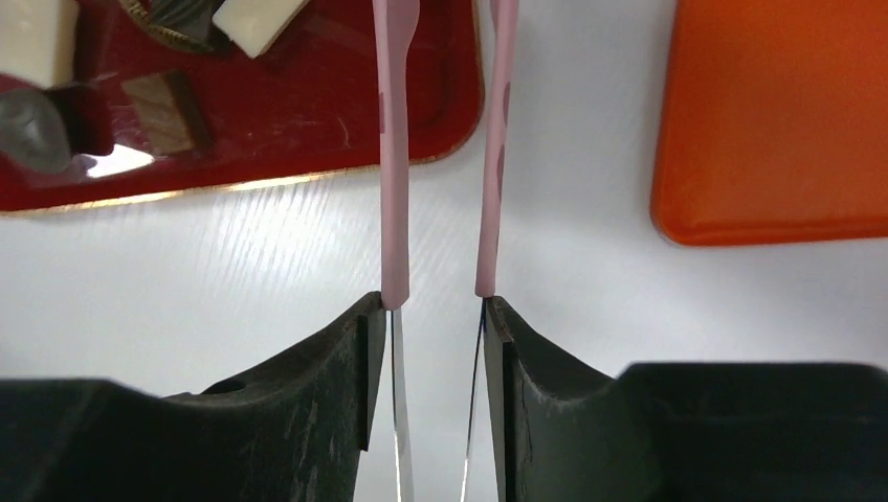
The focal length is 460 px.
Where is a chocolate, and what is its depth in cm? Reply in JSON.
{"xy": [158, 93], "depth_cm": 19.0}
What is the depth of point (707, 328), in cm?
28.1
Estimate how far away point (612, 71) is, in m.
0.220
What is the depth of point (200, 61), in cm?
19.9
